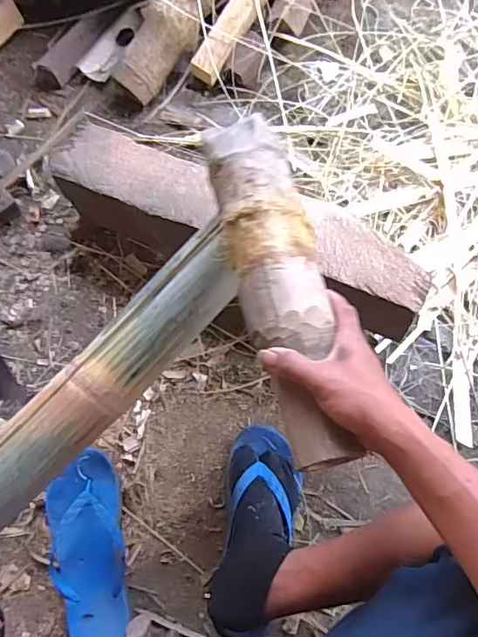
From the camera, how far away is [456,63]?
0.957 meters

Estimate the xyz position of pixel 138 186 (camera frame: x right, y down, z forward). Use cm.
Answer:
(-14.9, -19.5, 76.5)

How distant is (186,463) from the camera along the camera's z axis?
2.416 feet

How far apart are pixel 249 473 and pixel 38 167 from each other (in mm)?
699

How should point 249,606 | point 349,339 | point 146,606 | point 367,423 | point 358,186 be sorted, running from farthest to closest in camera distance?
point 358,186 → point 146,606 → point 249,606 → point 349,339 → point 367,423

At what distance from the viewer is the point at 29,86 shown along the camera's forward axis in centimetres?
107.4

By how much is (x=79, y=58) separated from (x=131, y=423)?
757 mm

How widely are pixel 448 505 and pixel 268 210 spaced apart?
303 millimetres

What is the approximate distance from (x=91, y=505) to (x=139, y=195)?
451 millimetres

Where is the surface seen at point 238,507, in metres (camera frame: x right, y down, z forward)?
(0.000, 0.242, 0.630)

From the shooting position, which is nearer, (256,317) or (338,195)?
(256,317)

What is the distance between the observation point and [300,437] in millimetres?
420

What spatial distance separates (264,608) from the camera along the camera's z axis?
0.537m

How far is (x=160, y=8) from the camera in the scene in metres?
0.944

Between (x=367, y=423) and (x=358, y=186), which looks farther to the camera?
(x=358, y=186)

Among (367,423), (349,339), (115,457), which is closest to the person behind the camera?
(367,423)

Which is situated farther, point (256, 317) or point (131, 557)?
point (131, 557)

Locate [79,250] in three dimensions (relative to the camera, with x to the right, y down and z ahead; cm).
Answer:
(-27.9, -11.8, 90.2)

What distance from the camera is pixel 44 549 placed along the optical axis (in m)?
0.720

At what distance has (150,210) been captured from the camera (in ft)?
2.447

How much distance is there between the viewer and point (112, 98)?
104.4 cm

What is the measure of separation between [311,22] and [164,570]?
102.6cm

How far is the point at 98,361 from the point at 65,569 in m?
0.334
